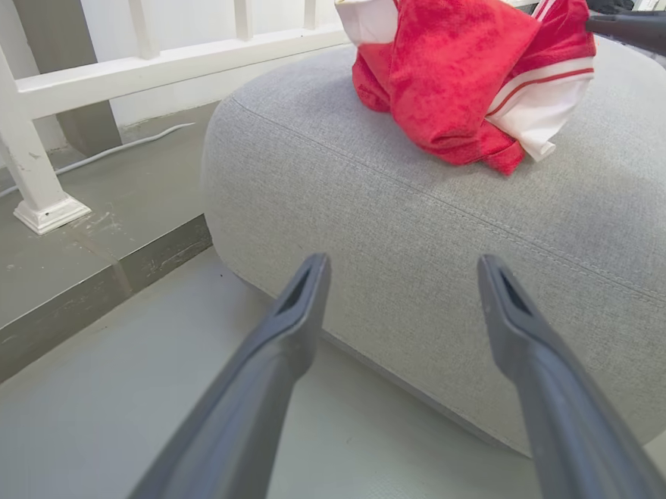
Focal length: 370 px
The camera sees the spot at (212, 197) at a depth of 44.5 cm.
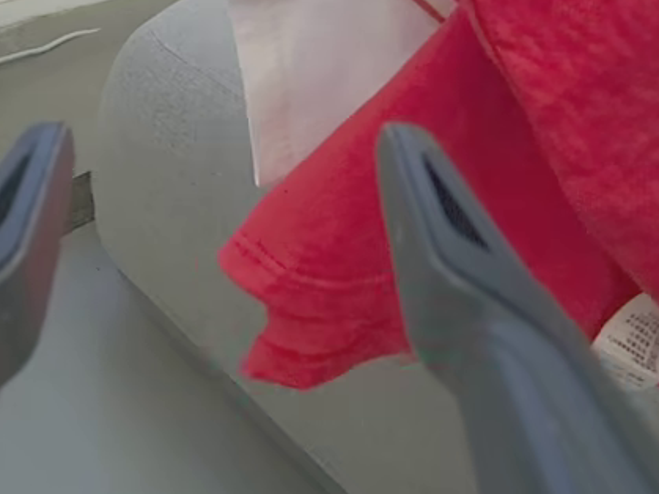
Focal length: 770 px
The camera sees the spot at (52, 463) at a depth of 64.1 cm.
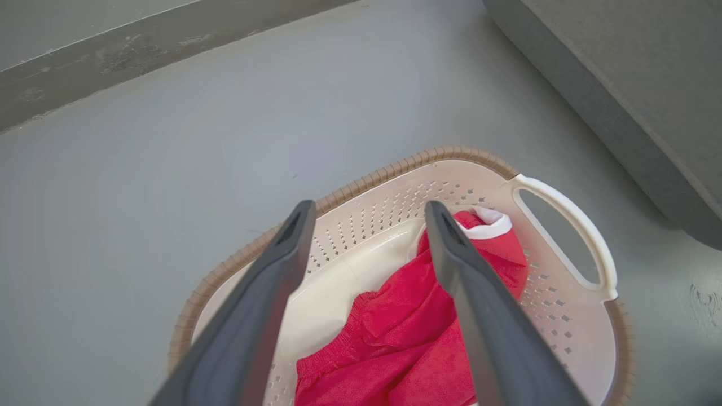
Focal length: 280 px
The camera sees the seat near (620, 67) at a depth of 29.3 cm.
